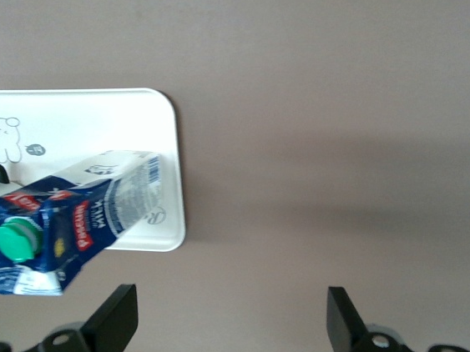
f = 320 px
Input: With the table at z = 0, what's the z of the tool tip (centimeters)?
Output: roughly 25.6 cm
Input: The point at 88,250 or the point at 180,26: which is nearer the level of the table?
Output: the point at 180,26
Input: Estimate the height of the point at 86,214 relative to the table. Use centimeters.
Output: roughly 14.8 cm
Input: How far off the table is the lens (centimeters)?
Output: roughly 39.1 cm
